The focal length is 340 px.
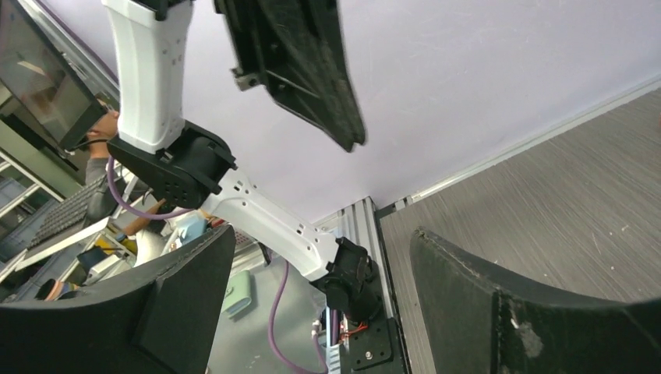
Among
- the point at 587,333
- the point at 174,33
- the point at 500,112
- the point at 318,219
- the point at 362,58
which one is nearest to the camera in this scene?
the point at 587,333

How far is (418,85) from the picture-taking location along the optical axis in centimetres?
67.8

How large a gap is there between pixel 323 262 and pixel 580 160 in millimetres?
469

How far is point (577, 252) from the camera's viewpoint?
45.8 centimetres

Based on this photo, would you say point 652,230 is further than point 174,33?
Yes

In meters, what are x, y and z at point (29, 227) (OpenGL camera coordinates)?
(-2.998, -0.370, -3.363)

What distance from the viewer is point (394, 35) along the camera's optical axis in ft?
2.06

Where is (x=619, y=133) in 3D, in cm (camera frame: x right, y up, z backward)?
(49.2, 9.7, -56.0)

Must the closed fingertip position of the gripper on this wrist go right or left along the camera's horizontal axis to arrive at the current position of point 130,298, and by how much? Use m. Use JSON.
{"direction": "left", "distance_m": 0.039}

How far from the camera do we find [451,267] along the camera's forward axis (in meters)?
0.10

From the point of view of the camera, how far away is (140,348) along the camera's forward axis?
7.5 cm

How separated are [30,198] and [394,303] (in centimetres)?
424.8

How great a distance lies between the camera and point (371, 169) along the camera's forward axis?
31.13 inches

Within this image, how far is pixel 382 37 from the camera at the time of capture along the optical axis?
629 mm

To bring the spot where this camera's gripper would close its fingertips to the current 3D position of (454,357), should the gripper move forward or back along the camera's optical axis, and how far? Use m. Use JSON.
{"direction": "back", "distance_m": 0.051}

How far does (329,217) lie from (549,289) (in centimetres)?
78.6

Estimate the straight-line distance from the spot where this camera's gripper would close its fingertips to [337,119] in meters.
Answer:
0.08

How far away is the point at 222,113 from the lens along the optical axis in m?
0.71

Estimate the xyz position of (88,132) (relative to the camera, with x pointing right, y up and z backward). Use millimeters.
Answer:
(-449, 110, -630)

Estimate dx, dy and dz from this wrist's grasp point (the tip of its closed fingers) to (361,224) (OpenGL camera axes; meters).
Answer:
(0.082, -0.058, -0.619)

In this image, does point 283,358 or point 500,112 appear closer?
point 283,358

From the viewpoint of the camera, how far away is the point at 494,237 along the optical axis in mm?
548

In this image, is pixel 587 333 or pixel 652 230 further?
pixel 652 230

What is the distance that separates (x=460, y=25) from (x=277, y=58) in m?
0.53

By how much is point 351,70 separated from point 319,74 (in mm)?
502

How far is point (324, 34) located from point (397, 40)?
1.633ft

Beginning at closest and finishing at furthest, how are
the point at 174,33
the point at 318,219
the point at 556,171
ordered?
the point at 174,33 → the point at 556,171 → the point at 318,219
